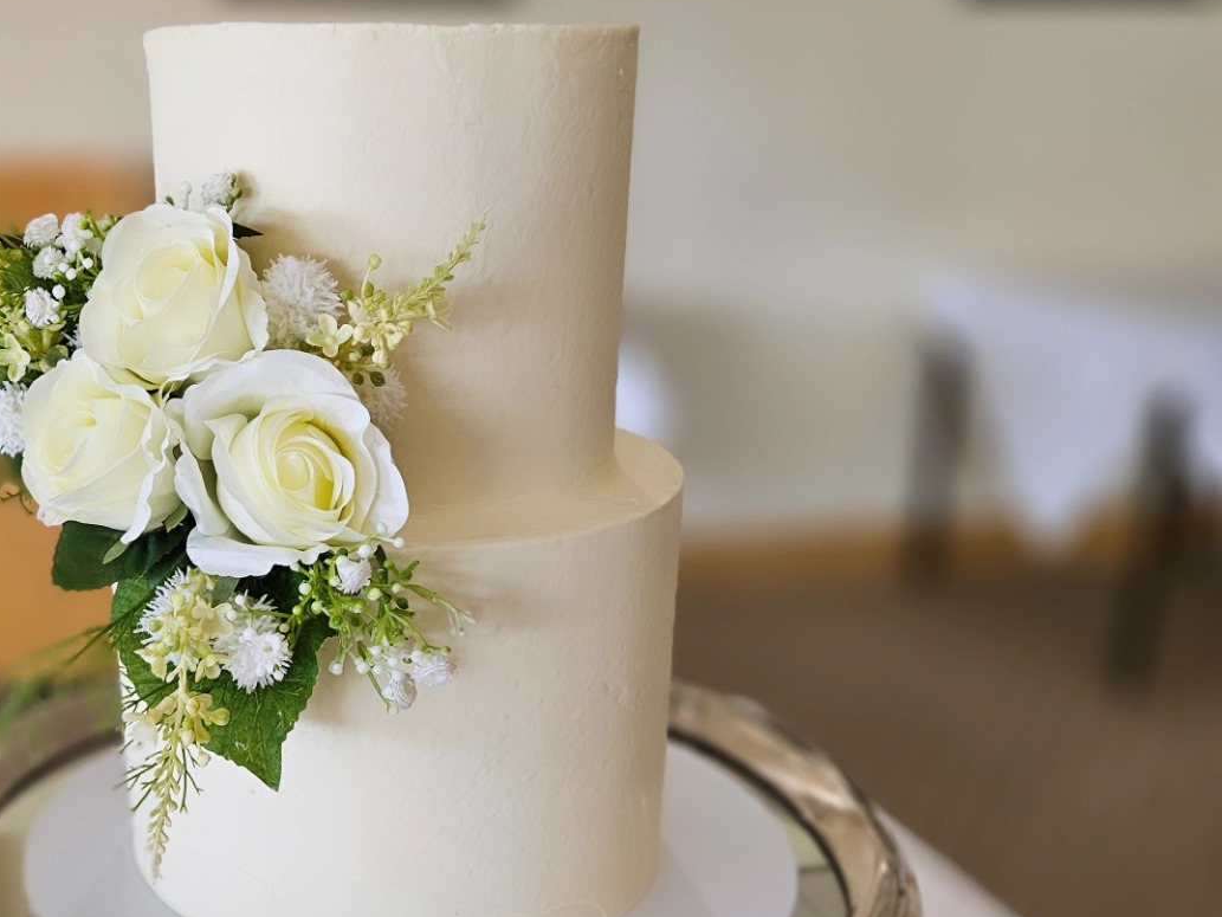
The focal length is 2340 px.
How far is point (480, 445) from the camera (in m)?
0.70
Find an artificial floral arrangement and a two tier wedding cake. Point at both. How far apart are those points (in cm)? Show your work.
Artificial floral arrangement: at (204, 462), depth ≈ 65.0 cm
Two tier wedding cake: at (357, 480), depth ≈ 63.6 cm
Offset across the image ≈ 4.3 cm
Depth offset = 65.0 - 63.6 = 1.4 cm
Straight-line distance = √(offset across the image² + depth offset²) = √(4.3² + 1.4²) = 4.5 cm
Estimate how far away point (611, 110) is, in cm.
68.4
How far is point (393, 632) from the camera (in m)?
0.65
